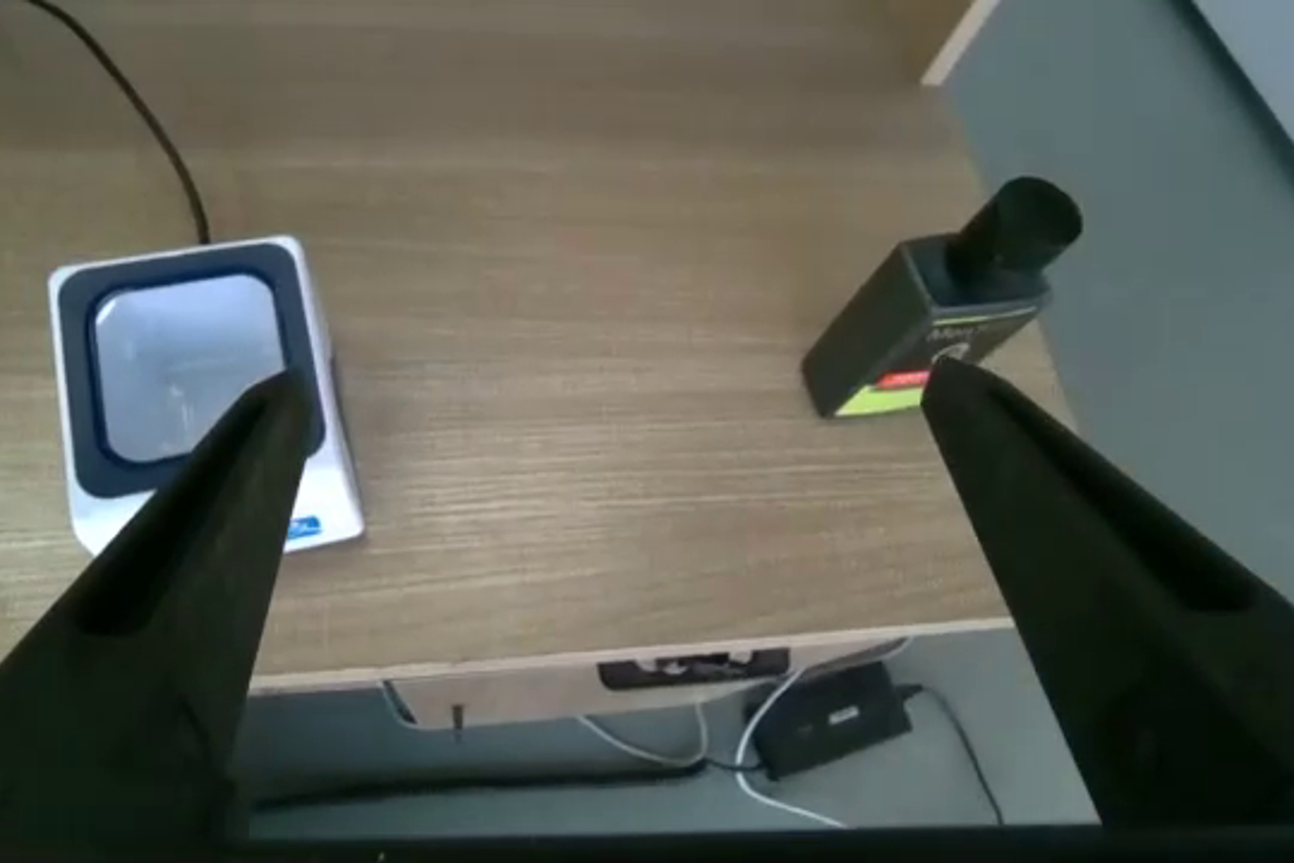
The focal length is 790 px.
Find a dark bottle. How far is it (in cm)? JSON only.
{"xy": [940, 324], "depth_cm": 31.0}
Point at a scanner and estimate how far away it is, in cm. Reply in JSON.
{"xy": [183, 382], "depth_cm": 29.3}
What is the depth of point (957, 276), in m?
0.30
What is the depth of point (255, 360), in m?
0.30
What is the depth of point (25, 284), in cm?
36.9
